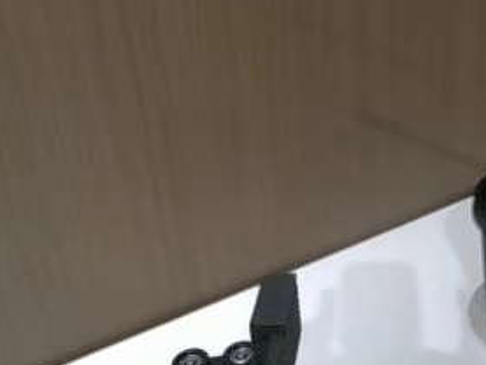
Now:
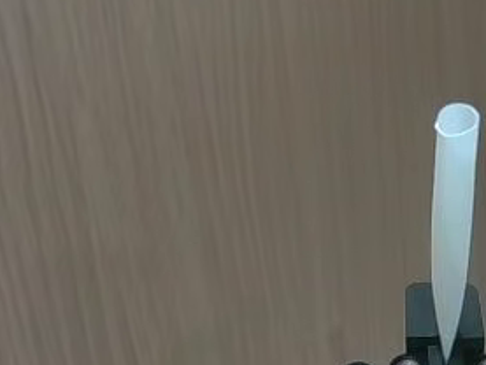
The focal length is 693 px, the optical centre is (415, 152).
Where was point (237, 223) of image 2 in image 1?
out of view
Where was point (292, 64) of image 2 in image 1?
out of view
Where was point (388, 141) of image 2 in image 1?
out of view
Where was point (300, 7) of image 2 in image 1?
out of view
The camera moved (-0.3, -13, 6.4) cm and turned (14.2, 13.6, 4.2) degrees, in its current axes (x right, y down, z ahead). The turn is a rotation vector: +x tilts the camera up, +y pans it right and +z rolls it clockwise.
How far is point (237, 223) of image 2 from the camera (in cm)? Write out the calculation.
Match in image 1: out of view, so can't triangulate
Depth by eye ~ 35.5 cm
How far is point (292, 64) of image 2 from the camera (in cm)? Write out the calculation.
Match in image 1: out of view, so can't triangulate
Depth by eye ~ 36.9 cm
